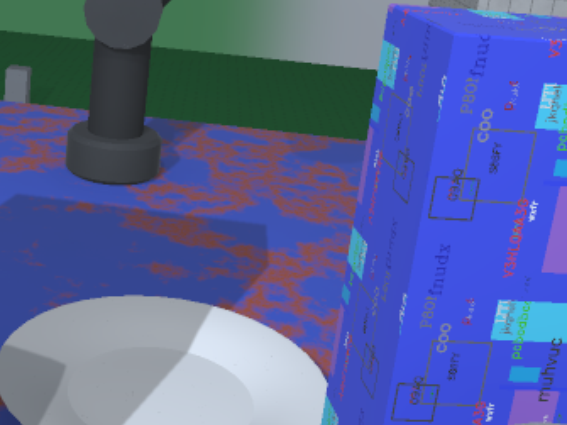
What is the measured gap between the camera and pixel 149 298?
1.724 ft

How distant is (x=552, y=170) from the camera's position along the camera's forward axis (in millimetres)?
296

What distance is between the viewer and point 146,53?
0.724 m

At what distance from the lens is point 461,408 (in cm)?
32.1

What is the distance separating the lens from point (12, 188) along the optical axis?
696mm
